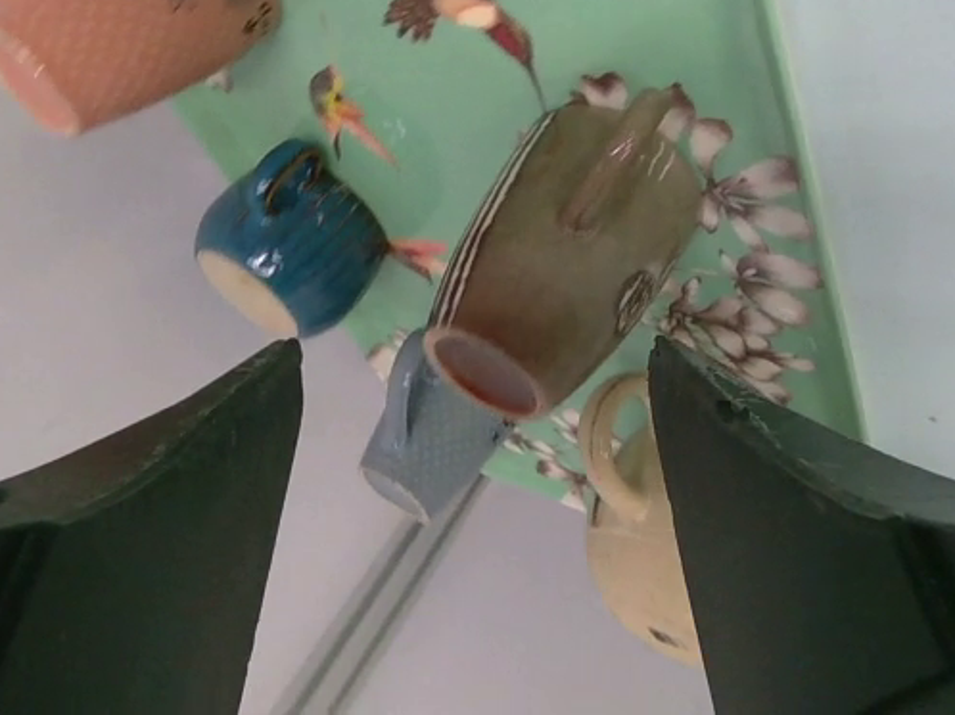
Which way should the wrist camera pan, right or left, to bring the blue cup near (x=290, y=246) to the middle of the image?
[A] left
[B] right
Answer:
[A] left
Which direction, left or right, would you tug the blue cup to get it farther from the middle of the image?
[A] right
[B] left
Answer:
[B] left
